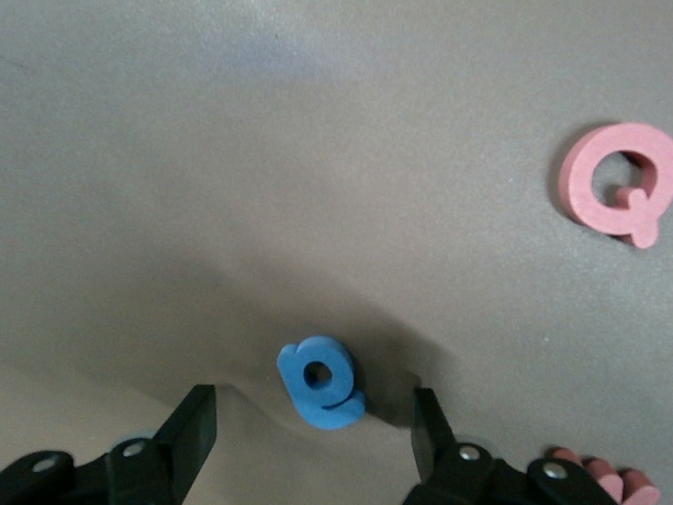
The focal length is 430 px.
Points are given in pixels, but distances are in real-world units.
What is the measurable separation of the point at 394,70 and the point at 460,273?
0.07 meters

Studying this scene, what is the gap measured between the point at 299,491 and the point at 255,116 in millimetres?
138

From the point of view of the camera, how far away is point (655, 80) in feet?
0.40

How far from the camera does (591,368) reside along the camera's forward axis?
145 millimetres

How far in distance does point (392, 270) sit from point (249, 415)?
76 millimetres

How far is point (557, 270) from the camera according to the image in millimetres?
137

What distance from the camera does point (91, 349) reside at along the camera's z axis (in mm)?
154

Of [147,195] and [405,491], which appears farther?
[405,491]

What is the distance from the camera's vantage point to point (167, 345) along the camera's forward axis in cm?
15.2

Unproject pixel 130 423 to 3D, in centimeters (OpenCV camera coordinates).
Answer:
(-7.8, 6.4, 16.0)

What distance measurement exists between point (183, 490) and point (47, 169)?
111 millimetres

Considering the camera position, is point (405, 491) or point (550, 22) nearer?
point (550, 22)

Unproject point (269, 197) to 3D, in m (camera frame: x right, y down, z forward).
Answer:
(-0.021, -0.018, 0.137)

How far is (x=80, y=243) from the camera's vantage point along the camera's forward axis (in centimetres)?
14.5

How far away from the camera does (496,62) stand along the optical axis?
12.4 cm

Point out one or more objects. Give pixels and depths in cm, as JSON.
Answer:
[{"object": "blue round letter", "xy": [321, 381], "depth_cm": 15.0}]

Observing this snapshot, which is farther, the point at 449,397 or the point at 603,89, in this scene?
the point at 449,397

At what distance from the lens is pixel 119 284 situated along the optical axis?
147mm
